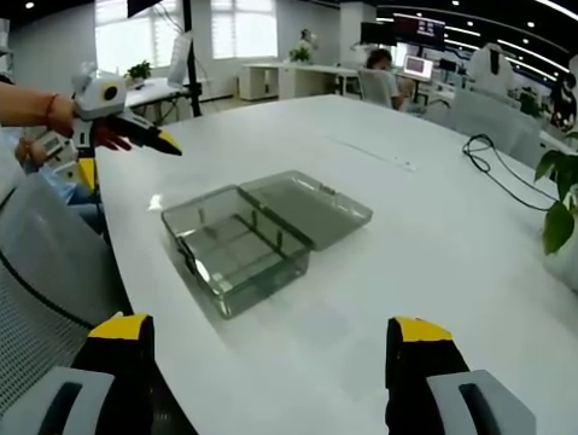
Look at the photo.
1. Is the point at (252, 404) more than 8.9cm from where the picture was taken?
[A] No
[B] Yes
B
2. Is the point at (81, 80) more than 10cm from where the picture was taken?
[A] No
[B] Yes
B
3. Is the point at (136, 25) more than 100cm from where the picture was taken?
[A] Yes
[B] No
A
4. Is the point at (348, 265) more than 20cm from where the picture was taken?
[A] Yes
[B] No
A
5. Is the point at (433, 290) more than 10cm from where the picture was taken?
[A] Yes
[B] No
A
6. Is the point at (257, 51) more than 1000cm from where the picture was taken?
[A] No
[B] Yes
A
